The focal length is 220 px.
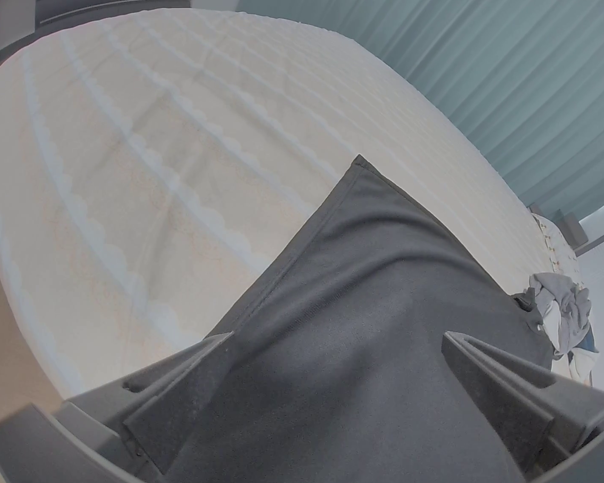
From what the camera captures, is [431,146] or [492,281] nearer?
[492,281]

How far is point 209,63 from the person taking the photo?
278 mm

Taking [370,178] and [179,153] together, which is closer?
[179,153]

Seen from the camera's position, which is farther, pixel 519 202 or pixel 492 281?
pixel 519 202

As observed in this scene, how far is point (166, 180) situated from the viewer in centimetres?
17.5

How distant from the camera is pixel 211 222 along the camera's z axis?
0.176 m

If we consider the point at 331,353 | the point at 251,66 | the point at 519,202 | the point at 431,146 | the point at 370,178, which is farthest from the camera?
the point at 519,202

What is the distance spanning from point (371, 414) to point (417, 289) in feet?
0.447

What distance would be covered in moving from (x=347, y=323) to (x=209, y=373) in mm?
121

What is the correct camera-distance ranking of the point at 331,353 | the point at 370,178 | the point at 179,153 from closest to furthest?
the point at 331,353 → the point at 179,153 → the point at 370,178

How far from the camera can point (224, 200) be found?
0.190 meters

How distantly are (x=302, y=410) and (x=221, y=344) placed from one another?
87 millimetres

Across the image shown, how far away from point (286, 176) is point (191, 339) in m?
0.174

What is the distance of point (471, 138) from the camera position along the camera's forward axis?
109.6cm

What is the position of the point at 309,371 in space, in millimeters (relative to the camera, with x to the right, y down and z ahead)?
(3, 92, 144)

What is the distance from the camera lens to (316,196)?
0.235 metres

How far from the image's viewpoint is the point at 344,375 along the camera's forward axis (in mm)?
151

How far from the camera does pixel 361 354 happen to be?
0.537 feet

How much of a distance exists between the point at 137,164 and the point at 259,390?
204 mm

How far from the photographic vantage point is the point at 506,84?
0.767 m

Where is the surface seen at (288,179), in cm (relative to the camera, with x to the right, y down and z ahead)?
(-1.5, -6.5, 23.0)

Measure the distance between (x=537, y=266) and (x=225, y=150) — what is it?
95.4cm

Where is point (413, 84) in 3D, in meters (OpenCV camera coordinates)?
(0.690, -1.023, 1.110)
